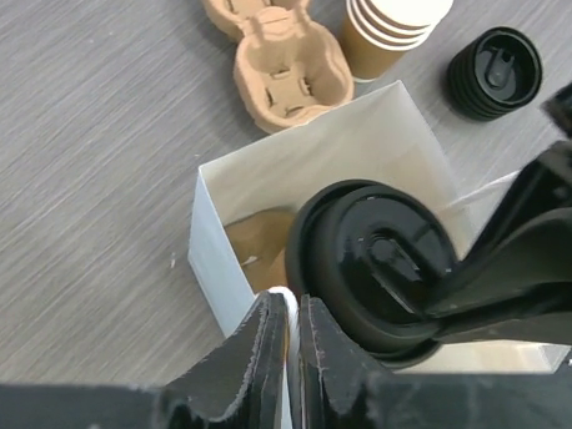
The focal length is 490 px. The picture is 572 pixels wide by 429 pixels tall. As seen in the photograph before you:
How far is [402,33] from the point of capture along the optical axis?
44.6 centimetres

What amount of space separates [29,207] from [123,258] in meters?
0.10

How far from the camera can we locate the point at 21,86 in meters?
0.48

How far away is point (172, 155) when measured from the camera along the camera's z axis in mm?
496

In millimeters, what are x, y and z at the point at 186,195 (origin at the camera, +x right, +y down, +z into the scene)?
(-98, -19, 489)

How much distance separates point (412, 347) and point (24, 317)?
368mm

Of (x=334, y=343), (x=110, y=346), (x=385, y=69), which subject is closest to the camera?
(x=334, y=343)

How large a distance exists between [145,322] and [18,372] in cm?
11.3

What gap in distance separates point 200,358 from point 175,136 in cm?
22.0

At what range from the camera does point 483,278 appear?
16.4 centimetres

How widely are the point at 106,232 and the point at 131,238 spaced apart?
2.3 centimetres

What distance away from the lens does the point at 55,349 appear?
432mm

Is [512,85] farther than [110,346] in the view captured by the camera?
Yes

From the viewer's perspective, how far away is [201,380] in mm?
79

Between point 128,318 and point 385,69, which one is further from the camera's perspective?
point 385,69

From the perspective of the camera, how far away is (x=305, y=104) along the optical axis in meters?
0.51

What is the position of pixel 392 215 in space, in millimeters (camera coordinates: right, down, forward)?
(48, 0, 218)

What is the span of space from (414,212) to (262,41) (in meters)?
0.31

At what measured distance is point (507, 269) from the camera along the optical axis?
0.496ft

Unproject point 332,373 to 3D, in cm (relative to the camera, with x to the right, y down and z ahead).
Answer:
(0.8, 2.7, 8.3)

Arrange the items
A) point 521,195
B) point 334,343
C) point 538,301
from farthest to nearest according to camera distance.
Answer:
point 521,195
point 538,301
point 334,343

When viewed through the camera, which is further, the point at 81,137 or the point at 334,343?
the point at 81,137

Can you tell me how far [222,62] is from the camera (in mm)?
532
